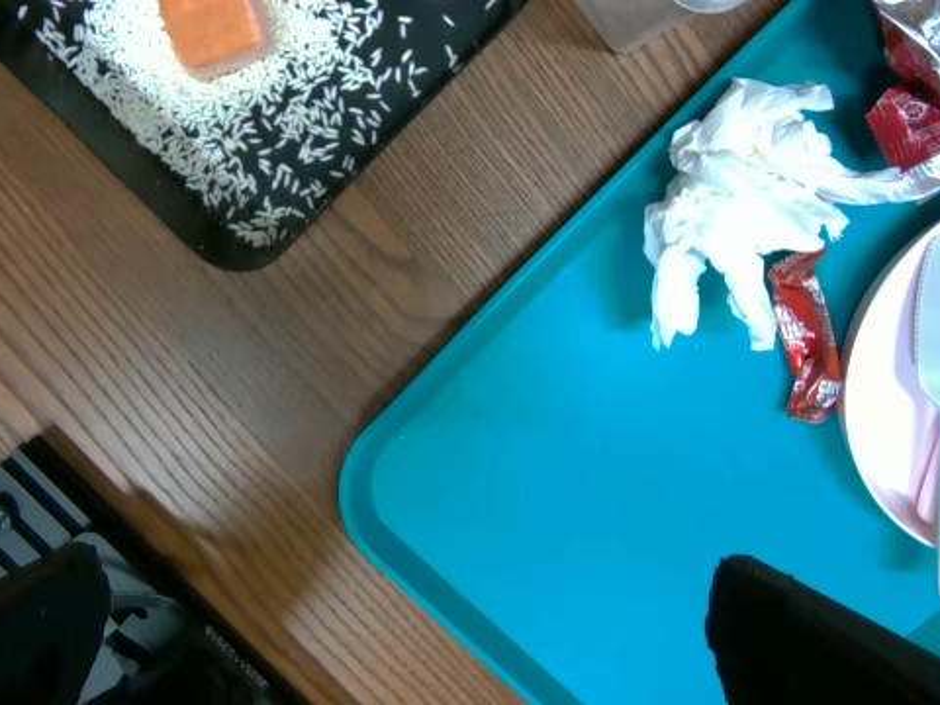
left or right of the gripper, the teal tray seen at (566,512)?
right
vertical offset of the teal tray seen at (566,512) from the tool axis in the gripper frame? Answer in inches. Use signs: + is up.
-5.6
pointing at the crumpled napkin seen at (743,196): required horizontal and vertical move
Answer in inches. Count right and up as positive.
5.3, 0.7
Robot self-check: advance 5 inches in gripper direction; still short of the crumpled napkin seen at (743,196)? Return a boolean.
true
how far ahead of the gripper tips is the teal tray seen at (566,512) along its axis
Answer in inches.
7.3
